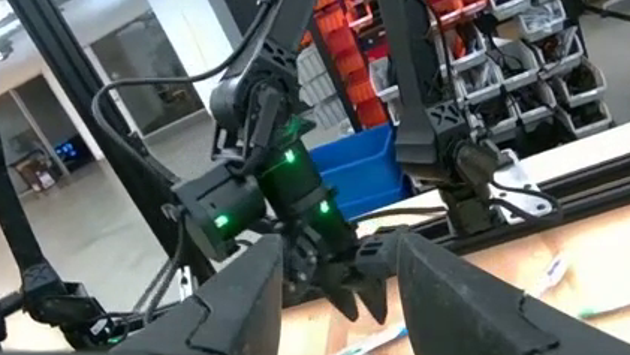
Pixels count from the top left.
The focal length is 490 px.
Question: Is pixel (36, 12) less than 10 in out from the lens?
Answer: nope

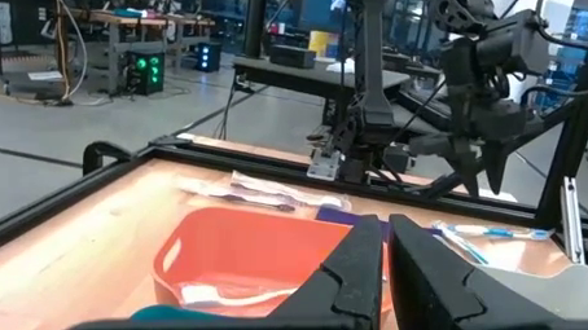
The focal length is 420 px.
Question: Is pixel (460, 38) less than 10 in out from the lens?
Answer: nope

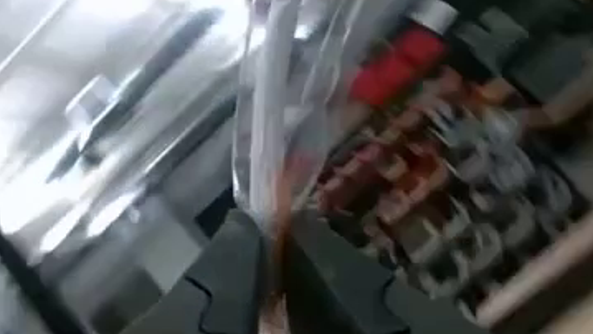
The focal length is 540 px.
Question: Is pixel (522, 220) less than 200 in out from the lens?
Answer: yep

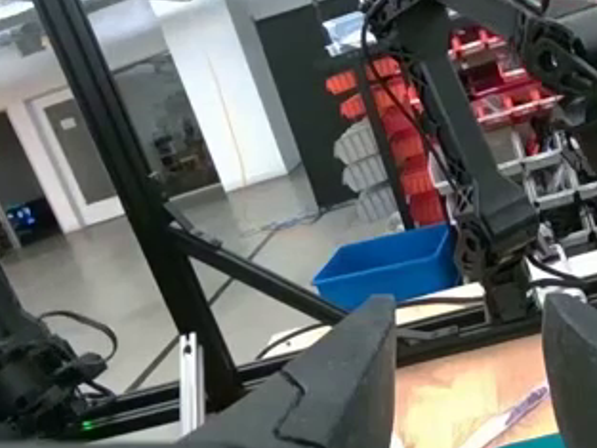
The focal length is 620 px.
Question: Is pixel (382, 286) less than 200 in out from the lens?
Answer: yep

